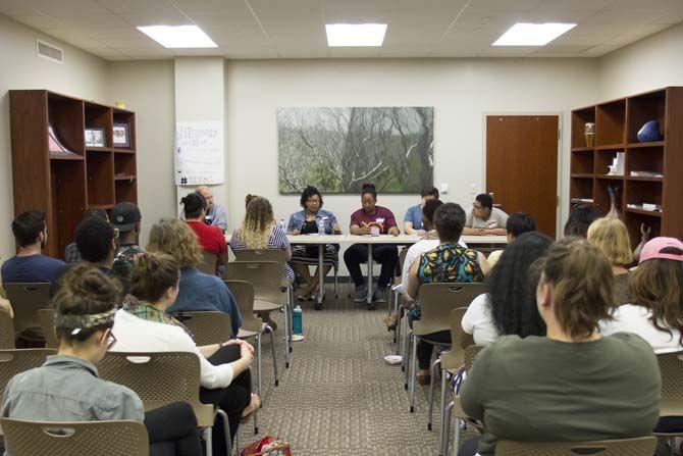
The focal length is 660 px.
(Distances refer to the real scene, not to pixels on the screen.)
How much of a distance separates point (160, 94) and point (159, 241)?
5.49 metres

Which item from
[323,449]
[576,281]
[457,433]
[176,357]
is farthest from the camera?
[323,449]

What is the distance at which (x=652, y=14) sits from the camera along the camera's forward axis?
5883 millimetres

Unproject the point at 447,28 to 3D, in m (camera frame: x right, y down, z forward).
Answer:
(1.02, -1.93, 6.44)

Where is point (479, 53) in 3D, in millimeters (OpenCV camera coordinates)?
(1635, -2064, 7871)

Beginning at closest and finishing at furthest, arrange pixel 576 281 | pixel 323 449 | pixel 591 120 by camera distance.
pixel 576 281
pixel 323 449
pixel 591 120

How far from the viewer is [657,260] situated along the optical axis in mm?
2445

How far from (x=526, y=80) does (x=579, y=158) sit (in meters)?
1.26

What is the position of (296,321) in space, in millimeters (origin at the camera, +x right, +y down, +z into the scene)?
(-384, 793, 5621)

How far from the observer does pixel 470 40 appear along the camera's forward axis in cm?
705

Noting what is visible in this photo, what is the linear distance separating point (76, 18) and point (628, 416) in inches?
227

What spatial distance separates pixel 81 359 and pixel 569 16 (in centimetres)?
554

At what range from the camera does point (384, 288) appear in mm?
7035

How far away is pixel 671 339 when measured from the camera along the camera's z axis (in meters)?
2.39

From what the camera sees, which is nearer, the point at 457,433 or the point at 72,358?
the point at 72,358

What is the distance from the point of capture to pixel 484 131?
8242 millimetres

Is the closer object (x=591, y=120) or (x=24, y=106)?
(x=24, y=106)

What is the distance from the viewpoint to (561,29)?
21.5 feet

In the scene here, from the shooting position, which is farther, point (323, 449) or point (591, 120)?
point (591, 120)

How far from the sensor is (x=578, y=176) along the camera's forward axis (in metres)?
7.50

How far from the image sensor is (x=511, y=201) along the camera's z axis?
8.30m

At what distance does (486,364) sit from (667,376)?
111 centimetres

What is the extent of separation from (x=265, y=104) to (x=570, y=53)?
3.72 meters
